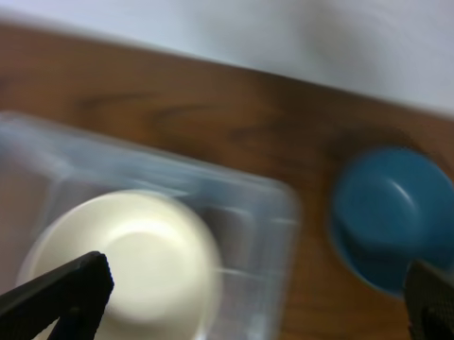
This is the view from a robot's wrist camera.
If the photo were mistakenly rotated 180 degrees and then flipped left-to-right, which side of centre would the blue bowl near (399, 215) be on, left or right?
right

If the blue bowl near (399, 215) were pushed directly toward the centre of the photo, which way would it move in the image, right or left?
left

